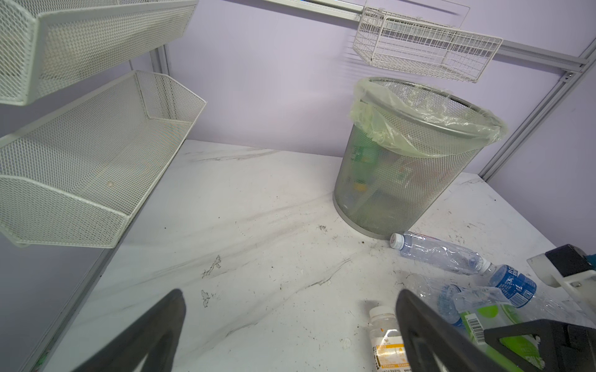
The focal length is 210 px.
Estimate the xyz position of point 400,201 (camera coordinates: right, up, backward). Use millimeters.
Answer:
(218, -34, -423)

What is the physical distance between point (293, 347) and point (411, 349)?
0.300m

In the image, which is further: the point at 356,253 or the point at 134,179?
the point at 356,253

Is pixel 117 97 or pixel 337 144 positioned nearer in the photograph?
pixel 117 97

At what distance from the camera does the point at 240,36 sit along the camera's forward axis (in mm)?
548

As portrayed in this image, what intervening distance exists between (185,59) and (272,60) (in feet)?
0.782

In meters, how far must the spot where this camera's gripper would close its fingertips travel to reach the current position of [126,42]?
0.290

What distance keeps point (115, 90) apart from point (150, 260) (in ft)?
0.959

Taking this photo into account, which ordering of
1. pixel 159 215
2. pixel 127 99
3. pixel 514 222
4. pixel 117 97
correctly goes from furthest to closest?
pixel 514 222 > pixel 159 215 > pixel 127 99 > pixel 117 97

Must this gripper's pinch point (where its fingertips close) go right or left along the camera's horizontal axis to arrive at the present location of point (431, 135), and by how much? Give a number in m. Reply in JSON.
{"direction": "right", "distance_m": 0.216}

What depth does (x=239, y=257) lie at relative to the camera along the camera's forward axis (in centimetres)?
41.7

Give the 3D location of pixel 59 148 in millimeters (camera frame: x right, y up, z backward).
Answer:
(-312, 43, -281)

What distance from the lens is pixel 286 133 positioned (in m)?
0.720

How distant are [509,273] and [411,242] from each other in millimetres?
190

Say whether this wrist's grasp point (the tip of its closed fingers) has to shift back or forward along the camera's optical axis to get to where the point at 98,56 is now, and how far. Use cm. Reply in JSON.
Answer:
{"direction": "forward", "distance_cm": 10.0}

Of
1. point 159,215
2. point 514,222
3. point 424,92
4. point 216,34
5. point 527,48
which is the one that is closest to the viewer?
point 159,215

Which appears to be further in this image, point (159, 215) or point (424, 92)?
point (424, 92)

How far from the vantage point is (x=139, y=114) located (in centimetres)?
45.2

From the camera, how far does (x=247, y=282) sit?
1.262ft

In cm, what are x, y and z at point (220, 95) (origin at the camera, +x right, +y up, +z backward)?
(-21.7, 24.6, -63.5)

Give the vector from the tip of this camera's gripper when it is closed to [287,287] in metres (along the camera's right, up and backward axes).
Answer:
(-0.008, -0.131, -0.295)

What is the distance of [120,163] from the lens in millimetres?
370

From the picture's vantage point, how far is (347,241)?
1.608ft

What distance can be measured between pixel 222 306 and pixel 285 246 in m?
0.158

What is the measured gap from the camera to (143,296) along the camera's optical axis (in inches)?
13.50

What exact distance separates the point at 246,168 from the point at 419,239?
473 millimetres

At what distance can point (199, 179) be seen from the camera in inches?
22.05
